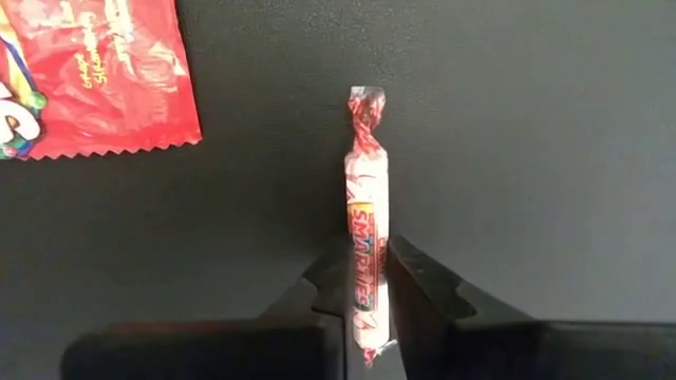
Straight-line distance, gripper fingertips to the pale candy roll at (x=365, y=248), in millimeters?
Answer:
12 millimeters
